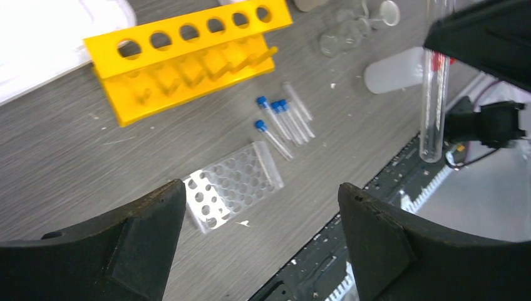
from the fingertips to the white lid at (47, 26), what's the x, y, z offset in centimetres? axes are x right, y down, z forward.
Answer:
-24.5, -16.0, 15.5
